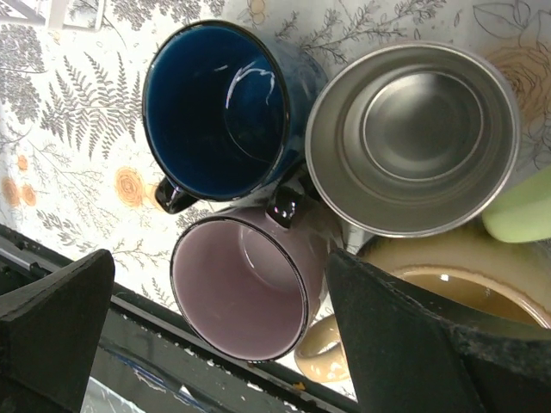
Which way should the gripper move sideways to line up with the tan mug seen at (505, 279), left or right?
right
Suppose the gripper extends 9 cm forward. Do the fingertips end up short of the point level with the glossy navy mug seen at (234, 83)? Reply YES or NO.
YES
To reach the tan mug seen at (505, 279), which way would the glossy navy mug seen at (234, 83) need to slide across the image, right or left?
right
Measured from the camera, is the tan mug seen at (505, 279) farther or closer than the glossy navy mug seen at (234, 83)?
closer
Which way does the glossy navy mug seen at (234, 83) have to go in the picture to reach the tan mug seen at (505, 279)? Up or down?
down
